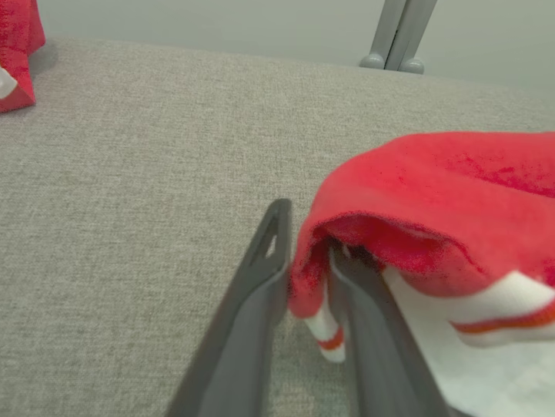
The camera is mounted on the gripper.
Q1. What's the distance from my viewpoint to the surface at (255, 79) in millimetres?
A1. 255

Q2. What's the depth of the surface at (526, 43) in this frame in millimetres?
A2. 556

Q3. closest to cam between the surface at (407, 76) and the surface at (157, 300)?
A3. surface at (157, 300)

